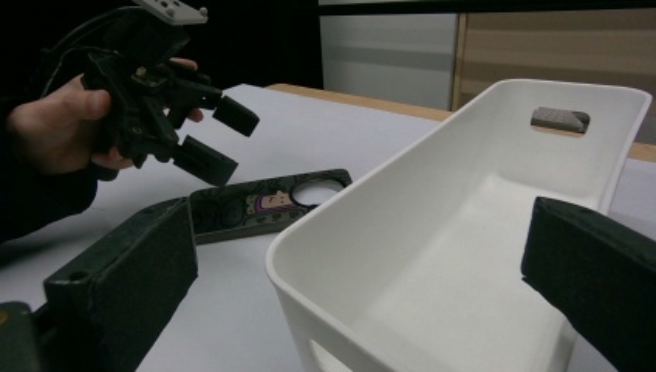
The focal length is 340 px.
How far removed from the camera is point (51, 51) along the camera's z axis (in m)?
0.255

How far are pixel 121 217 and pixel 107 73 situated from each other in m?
0.163

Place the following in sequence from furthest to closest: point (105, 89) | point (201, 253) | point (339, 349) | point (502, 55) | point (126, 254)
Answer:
point (502, 55)
point (201, 253)
point (105, 89)
point (339, 349)
point (126, 254)

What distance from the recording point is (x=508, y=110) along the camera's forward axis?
11.48 inches

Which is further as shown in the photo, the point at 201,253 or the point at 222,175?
the point at 201,253

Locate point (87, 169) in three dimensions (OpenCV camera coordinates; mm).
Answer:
(-207, -14, 287)

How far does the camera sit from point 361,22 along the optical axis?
165.6 centimetres

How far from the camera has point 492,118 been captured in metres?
0.289

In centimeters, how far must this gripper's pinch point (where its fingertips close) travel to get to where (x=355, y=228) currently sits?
6.4

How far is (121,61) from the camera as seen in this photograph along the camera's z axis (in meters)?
0.236

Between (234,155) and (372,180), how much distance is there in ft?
0.980

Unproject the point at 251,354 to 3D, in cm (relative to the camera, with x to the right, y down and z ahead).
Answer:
(-4.5, 9.9, 19.7)

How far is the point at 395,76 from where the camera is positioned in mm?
1662

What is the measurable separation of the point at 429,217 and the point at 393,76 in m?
1.550

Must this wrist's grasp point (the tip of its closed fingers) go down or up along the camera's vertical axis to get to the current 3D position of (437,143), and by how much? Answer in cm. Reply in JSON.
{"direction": "up", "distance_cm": 3.4}

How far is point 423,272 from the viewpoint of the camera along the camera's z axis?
0.763ft

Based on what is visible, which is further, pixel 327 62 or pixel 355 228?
pixel 327 62

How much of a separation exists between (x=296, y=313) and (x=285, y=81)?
1.643 meters

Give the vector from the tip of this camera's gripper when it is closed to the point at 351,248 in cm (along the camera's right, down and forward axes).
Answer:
(0.4, 2.7, 6.5)

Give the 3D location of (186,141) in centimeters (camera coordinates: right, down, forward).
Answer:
(-9.7, -3.0, 23.0)

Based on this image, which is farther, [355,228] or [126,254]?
[355,228]

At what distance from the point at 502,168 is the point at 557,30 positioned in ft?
3.959

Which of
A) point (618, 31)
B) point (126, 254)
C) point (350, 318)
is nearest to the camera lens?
point (126, 254)

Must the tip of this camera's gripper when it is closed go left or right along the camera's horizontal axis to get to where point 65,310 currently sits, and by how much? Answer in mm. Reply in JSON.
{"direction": "left", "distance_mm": 52}

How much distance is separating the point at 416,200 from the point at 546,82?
156 mm

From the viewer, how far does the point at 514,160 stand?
0.308 meters

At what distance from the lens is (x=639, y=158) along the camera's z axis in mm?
347
